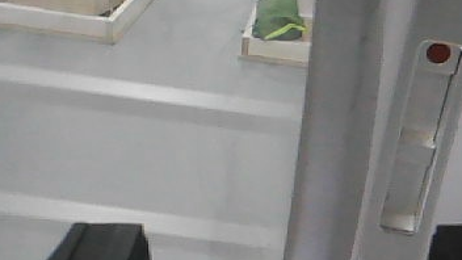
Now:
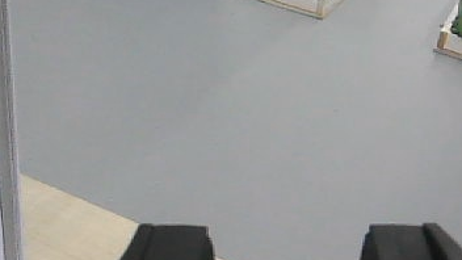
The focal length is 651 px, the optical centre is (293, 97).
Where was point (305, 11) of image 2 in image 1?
[93, 37]
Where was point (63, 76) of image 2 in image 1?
out of view
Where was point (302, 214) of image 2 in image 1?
out of view
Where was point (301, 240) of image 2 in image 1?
out of view
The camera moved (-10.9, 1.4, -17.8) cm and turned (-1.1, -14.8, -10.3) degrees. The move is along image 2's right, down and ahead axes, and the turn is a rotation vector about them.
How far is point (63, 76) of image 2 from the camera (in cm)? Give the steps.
Same point in image 1: out of view, so can't triangulate
Depth by eye ≈ 225.1 cm
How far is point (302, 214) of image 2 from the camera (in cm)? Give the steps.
Same point in image 1: out of view, so can't triangulate
Depth by eye ≈ 178.6 cm
